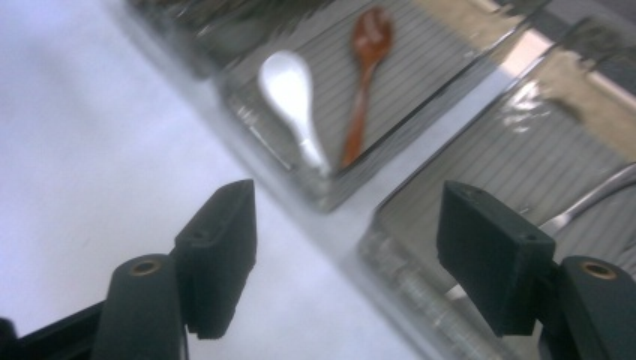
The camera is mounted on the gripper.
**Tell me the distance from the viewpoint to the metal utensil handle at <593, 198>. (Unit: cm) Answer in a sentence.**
The distance from the camera to the metal utensil handle at <593, 198> is 28 cm.

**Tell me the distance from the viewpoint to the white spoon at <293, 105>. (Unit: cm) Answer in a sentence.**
The distance from the camera to the white spoon at <293, 105> is 29 cm.

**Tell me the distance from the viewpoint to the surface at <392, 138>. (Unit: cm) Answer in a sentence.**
The distance from the camera to the surface at <392, 138> is 22 cm.

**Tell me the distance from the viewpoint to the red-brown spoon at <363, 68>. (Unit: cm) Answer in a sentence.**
The distance from the camera to the red-brown spoon at <363, 68> is 31 cm.

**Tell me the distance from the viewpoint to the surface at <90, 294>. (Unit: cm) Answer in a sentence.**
The distance from the camera to the surface at <90, 294> is 24 cm.

